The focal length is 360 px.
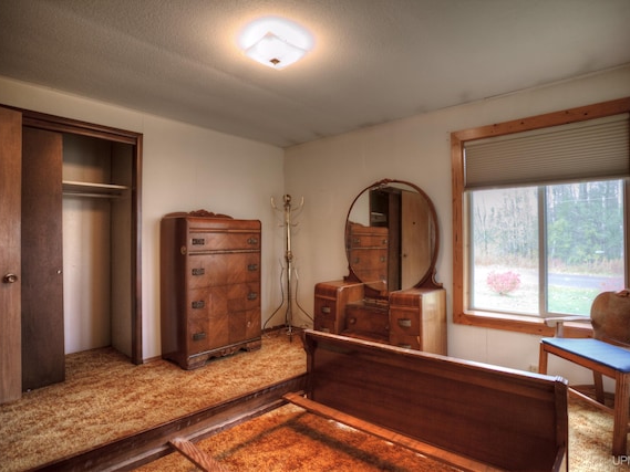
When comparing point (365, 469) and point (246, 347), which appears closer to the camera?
point (365, 469)

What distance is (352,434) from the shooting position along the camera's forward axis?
2243 mm

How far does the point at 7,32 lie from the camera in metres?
2.18

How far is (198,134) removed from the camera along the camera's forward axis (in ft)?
13.2

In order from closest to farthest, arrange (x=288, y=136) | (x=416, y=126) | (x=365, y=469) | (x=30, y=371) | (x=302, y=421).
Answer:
(x=365, y=469)
(x=302, y=421)
(x=30, y=371)
(x=416, y=126)
(x=288, y=136)

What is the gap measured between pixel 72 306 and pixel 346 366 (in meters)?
3.18

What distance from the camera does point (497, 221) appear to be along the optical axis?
126 inches

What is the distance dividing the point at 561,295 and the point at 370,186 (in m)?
2.02

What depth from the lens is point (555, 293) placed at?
2915 mm

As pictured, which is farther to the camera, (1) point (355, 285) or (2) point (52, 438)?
(1) point (355, 285)

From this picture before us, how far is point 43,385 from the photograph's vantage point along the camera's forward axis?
2989mm

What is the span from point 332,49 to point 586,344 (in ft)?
8.35

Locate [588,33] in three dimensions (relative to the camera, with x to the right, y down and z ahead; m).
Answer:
(1.66, -1.23, 2.15)

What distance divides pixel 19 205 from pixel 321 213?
2.87 m

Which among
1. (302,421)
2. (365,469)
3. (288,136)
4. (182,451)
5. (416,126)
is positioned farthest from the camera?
(288,136)

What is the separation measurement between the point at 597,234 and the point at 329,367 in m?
2.31

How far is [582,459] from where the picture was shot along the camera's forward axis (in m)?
1.93

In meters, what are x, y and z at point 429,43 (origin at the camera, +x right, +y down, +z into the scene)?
(0.72, -1.22, 2.26)

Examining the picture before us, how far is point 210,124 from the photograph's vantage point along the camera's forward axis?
393 centimetres

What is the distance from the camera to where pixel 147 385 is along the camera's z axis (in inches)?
118

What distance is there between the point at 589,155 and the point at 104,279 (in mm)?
4720

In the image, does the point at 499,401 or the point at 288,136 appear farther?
the point at 288,136

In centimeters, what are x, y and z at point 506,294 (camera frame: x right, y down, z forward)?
(169, 52, 315)
